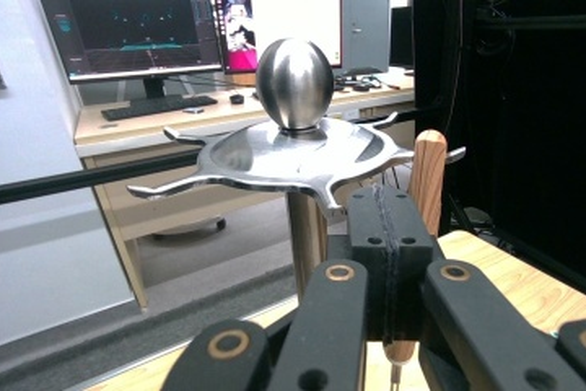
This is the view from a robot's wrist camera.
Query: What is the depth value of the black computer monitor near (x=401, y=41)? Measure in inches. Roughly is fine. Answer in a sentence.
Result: It's 90 inches away.
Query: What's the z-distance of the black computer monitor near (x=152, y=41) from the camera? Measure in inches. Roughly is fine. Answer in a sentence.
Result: The depth is 57 inches.
